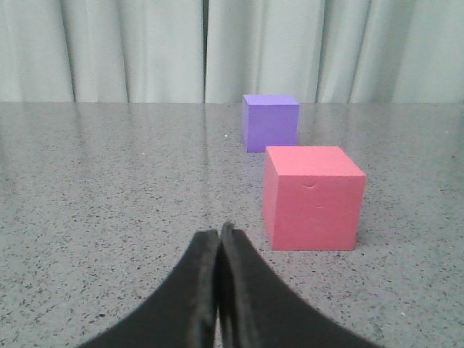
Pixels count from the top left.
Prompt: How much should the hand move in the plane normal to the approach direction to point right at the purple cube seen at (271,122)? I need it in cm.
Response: right by 6.8, then down by 3.3

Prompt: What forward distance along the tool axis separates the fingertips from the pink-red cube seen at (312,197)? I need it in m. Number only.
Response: 0.140

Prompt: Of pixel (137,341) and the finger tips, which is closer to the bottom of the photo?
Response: pixel (137,341)

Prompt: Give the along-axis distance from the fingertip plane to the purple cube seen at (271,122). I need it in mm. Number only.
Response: 344

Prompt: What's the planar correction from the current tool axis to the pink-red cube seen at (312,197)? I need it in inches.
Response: right by 2.6, then down by 1.5

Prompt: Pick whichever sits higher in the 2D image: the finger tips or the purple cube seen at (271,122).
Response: the purple cube seen at (271,122)

